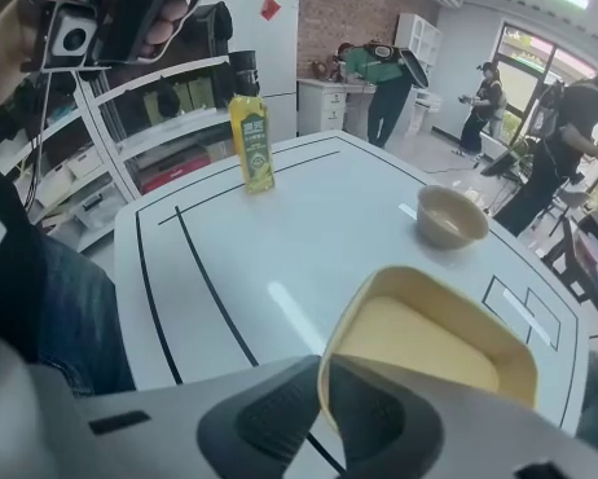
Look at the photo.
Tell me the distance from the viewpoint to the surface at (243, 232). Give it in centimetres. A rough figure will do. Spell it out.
Twenty-eight centimetres.
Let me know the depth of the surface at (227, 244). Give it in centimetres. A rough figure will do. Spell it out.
Twenty-six centimetres.
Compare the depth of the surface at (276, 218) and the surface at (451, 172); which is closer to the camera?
The surface at (276, 218).
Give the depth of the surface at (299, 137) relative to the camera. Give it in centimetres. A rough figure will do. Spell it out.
Fifty centimetres.
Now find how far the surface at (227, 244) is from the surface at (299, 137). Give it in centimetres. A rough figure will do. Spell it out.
Thirty-eight centimetres.
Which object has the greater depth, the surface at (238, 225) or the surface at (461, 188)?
The surface at (461, 188).
